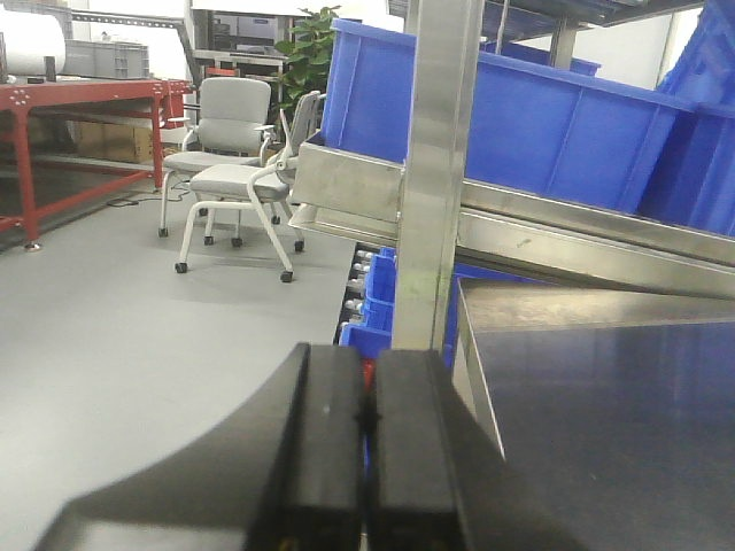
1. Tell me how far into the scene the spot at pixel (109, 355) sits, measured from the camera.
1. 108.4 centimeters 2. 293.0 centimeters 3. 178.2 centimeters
3
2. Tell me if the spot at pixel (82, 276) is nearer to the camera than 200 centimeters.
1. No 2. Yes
1
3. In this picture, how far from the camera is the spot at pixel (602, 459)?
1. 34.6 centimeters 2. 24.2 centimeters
1
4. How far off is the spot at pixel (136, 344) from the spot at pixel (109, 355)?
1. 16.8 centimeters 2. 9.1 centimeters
2
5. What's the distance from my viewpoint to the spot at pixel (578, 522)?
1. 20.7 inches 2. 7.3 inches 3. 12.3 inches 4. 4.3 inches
3
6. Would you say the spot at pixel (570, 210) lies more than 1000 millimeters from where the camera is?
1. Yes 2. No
2
